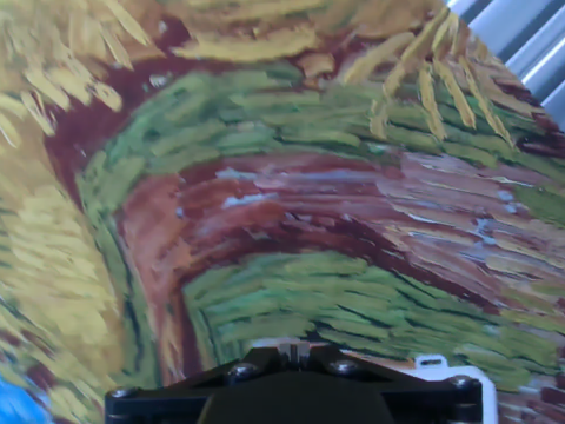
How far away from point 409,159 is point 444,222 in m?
0.054

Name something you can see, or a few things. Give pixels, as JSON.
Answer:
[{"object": "strip", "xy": [444, 372]}]

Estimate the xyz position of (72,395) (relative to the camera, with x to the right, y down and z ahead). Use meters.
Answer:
(-0.157, 0.137, 0.407)

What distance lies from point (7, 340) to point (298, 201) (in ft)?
0.793

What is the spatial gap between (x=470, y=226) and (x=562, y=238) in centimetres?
6.9

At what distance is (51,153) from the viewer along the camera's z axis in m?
0.408

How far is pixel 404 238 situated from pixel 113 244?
219mm

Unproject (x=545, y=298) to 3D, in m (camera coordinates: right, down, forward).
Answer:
(0.196, 0.065, 0.392)

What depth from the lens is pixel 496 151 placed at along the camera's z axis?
15.46 inches

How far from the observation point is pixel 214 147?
0.402 metres

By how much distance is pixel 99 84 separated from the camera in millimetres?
406

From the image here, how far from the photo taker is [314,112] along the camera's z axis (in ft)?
1.309

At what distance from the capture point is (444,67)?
1.295 ft

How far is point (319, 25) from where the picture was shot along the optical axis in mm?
398

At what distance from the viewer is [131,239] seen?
1.328ft
